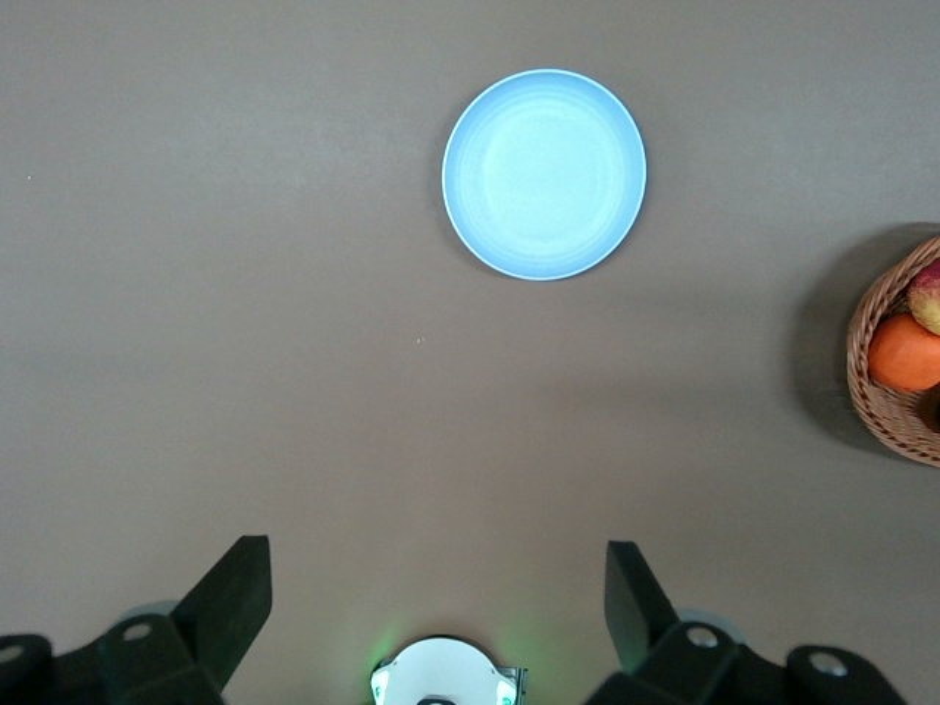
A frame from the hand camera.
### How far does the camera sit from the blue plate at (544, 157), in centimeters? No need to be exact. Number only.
57

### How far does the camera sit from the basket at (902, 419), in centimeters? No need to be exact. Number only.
59

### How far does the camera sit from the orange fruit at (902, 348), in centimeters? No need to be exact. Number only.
53

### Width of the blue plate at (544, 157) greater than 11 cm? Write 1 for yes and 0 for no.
1

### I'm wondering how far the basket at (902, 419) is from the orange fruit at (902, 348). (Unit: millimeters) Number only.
109

